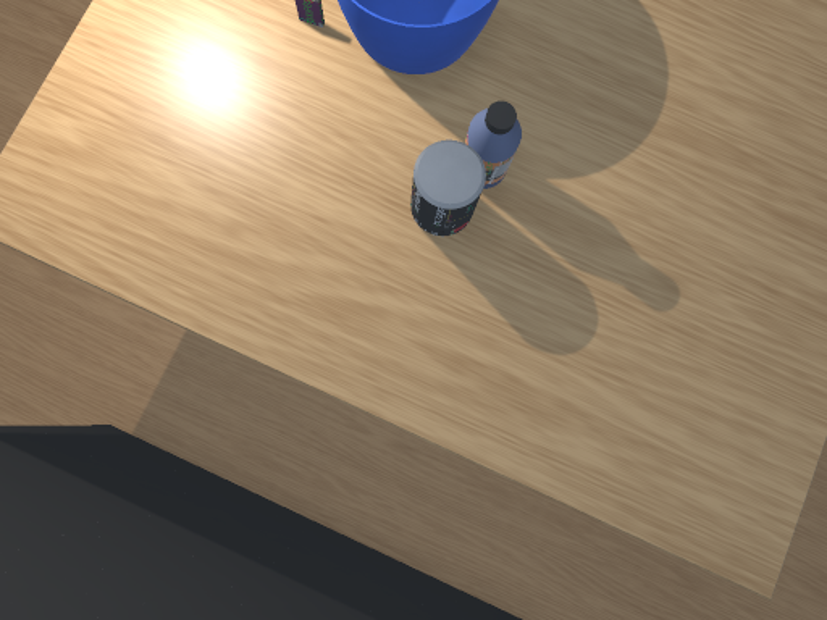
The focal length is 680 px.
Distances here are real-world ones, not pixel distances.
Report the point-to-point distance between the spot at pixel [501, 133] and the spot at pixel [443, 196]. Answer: Approx. 8.5 centimetres.
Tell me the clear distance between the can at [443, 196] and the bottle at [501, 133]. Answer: Approx. 0.6 centimetres.
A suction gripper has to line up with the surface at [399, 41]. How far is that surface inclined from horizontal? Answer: Approx. 84 deg.
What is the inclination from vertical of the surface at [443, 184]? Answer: Approx. 90 deg.
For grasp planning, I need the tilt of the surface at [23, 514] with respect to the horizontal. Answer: Approx. 90 deg.
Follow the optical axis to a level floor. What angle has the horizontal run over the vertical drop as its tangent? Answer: Approx. 10 deg.
